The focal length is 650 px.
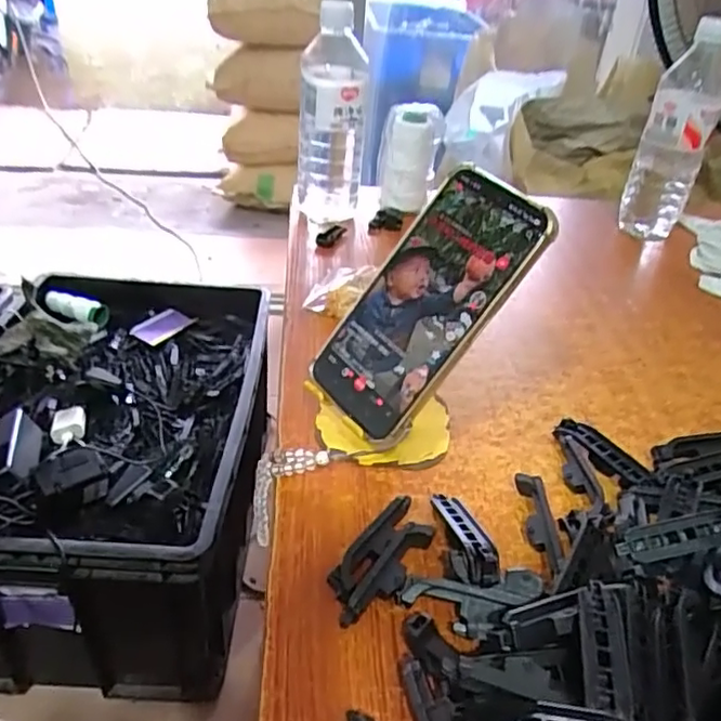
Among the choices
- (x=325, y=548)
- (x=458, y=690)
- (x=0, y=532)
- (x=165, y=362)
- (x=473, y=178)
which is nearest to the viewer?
(x=458, y=690)

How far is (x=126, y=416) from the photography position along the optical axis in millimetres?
942

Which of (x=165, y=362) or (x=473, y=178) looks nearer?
(x=473, y=178)

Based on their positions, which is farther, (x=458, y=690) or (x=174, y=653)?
(x=174, y=653)

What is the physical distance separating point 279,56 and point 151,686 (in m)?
1.670

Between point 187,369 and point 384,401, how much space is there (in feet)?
2.274

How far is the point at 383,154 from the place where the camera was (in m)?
0.741

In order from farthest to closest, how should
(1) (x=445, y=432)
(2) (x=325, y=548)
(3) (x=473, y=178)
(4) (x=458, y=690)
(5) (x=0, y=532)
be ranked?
(5) (x=0, y=532) > (1) (x=445, y=432) > (3) (x=473, y=178) > (2) (x=325, y=548) > (4) (x=458, y=690)

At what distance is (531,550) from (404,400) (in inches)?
4.39

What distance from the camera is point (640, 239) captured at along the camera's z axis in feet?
2.545

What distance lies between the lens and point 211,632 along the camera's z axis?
2.884 ft

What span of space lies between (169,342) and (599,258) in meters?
0.686

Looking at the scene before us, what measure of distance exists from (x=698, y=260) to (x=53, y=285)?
3.333ft

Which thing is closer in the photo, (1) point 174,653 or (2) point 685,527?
(2) point 685,527

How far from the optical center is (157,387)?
0.995m

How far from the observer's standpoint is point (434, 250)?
1.296 ft

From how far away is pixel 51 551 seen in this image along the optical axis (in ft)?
2.258

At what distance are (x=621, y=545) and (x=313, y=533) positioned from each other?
168 millimetres

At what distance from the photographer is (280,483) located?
0.398 m

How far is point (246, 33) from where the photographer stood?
2121mm

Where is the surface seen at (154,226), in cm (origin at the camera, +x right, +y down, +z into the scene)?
(-68.5, -44.4, 214.5)

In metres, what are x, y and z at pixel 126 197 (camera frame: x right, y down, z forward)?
(-0.795, -0.552, 2.189)

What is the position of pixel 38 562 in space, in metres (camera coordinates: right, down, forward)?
(-0.345, 0.216, 0.691)
